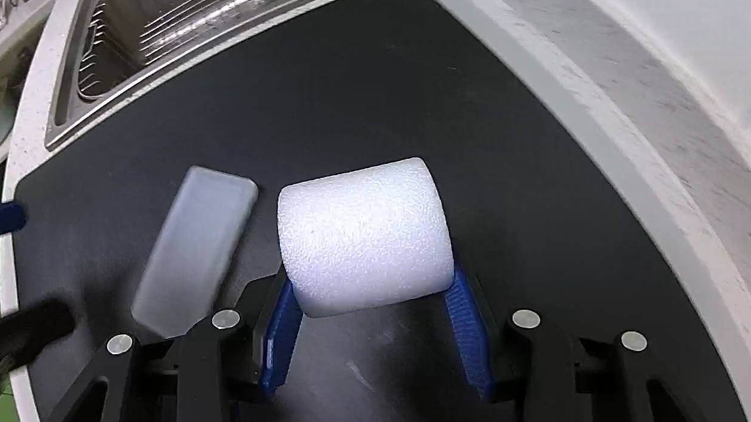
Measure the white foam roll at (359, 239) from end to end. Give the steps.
Real size ≈ 4.6 cm
Edges: (282, 257), (445, 221)
Size in the image = √((445 − 282)² + (257 − 221)²) = 167 px
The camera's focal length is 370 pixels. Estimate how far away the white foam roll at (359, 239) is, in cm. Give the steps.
Distance = focal length × real size ÷ size in the image = 370 × 4.6 ÷ 167 = 10.2 cm
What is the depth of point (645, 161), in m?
0.20
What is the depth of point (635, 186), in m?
0.19
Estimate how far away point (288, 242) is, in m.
0.10
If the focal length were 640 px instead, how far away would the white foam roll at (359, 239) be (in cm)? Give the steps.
Distance = focal length × real size ÷ size in the image = 640 × 4.6 ÷ 167 = 17.6 cm
